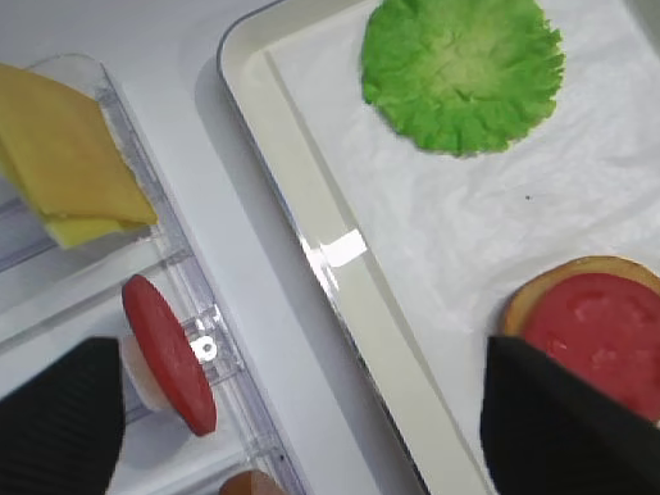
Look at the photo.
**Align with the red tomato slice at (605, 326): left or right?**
Right.

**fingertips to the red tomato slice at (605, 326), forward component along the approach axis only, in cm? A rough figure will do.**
Roughly 18 centimetres.

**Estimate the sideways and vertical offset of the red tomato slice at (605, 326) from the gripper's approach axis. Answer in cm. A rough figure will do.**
16 centimetres to the right and 9 centimetres down.

